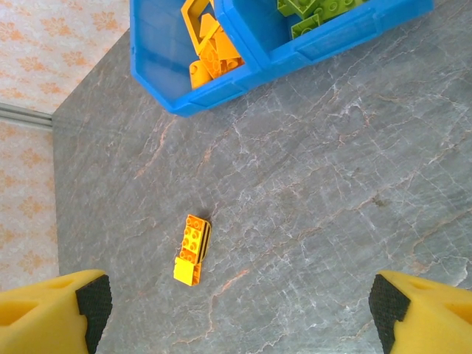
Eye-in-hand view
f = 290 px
Sliding the camera sideways to get the bright blue plastic bin located at 163,54 out of the shot quickest, which way should it move, left or right?

Right

If a tool sits on the left side of the lime green lego brick located at 287,12 in the camera's view and pushes it sideways, will the lime green lego brick located at 287,12 move away from the gripper?

Yes

